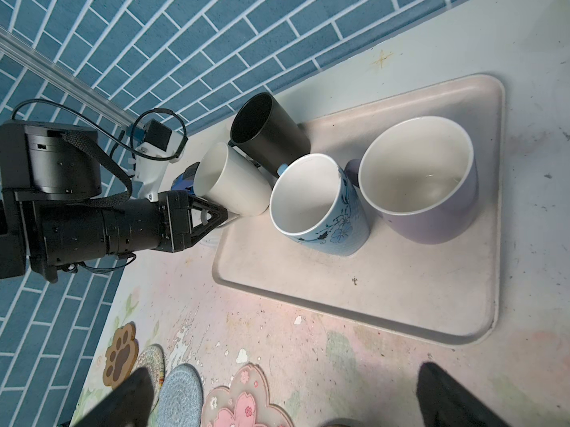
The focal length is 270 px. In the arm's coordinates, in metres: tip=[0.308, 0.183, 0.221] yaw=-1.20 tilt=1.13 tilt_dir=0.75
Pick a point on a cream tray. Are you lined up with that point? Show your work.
Cream tray: pixel (390, 289)
Where the gripper would land if it went straight down: (426, 385)
Gap right in the image ≈ -0.013 m
Gap up in the image ≈ 0.082 m
Image right, in the arm's axes = (cos(yaw), sin(yaw)) = (cos(-1.20), sin(-1.20)) = (0.362, -0.932)
Image up, in the arm's axes = (-sin(yaw), cos(yaw)) = (0.932, 0.362)
Move = gap right · image right + gap up · image up = -0.013 · (0.362, -0.932) + 0.082 · (0.932, 0.362) = (0.072, 0.042) m
Goal = tip + move = (0.308, 0.183) + (0.072, 0.042) = (0.380, 0.225) m
Length of the move = √(0.072² + 0.042²) = 0.083 m
Lined up (within 0.02 m)? 0.083 ≥ 0.02, so no
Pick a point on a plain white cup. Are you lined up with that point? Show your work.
Plain white cup: pixel (232, 181)
Where the gripper would land if it went straight down: (426, 385)
Gap right in the image ≈ -0.162 m
Gap up in the image ≈ 0.226 m
Image right, in the arm's axes = (cos(yaw), sin(yaw)) = (cos(-1.20), sin(-1.20)) = (0.362, -0.932)
Image up, in the arm's axes = (-sin(yaw), cos(yaw)) = (0.932, 0.362)
Move = gap right · image right + gap up · image up = -0.162 · (0.362, -0.932) + 0.226 · (0.932, 0.362) = (0.152, 0.233) m
Goal = tip + move = (0.308, 0.183) + (0.152, 0.233) = (0.460, 0.416) m
Length of the move = √(0.152² + 0.233²) = 0.278 m
Lined up (within 0.02 m)? 0.278 ≥ 0.02, so no
